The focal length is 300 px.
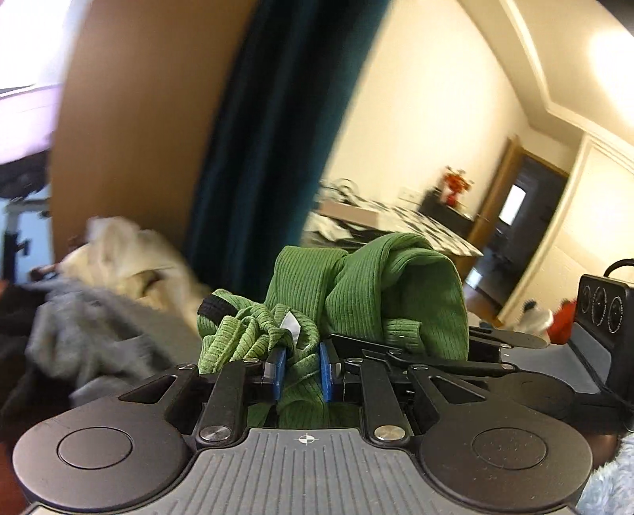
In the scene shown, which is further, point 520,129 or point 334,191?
point 520,129

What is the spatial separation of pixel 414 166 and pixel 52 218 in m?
2.006

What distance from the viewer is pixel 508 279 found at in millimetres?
3181

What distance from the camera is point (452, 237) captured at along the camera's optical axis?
1.718m

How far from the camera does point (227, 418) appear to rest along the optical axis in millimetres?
66

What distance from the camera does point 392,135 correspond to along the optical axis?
5.149 feet

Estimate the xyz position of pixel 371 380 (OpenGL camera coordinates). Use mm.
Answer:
(22, -32, -87)

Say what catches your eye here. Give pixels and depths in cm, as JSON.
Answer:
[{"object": "dark teal curtain", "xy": [274, 139], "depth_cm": 49.0}, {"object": "green ribbed garment", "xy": [357, 285], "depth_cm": 13.4}, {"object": "brown wooden panel", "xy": [139, 119], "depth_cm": 41.4}]

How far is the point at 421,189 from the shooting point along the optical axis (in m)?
2.012

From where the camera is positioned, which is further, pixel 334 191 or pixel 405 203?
pixel 405 203

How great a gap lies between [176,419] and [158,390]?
14mm

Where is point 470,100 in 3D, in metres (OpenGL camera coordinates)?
(1.341, 1.409, -1.765)

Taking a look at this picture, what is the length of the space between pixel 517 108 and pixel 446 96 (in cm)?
160.4

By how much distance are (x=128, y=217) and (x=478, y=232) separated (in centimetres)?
335.1

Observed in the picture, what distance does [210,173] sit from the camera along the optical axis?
1.685 ft

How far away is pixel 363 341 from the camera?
13.3 centimetres

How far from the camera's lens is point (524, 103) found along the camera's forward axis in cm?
219.6

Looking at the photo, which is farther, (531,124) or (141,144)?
(531,124)
